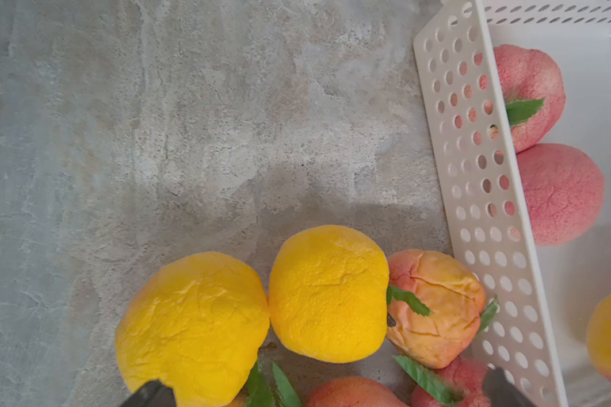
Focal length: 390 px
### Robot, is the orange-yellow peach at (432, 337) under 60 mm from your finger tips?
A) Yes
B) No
B

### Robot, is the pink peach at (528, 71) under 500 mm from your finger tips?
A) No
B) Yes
B

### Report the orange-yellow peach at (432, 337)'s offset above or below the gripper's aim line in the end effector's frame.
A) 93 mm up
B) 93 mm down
B

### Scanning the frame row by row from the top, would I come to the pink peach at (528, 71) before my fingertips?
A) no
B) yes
B

